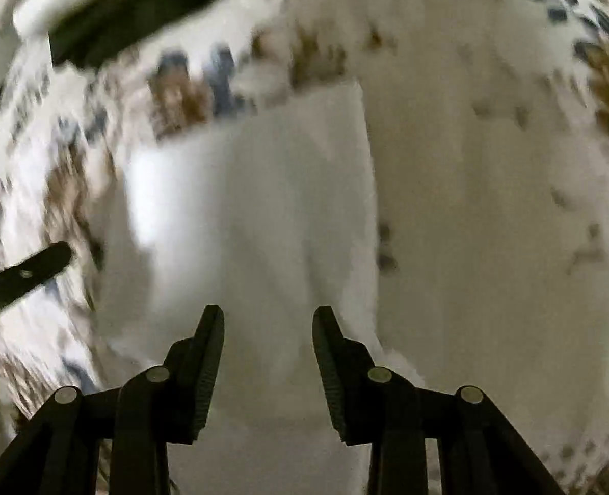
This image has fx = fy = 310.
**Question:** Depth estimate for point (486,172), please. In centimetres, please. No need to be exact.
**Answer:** About 17 cm.

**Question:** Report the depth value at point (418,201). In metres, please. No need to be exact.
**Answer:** 0.18 m.

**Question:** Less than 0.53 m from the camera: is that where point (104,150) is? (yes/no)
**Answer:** Yes

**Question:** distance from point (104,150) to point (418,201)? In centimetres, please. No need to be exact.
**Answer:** About 32 cm, straight-line.

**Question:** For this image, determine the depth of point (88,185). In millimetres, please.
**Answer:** That's 295 mm.

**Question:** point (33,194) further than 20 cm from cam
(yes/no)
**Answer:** Yes

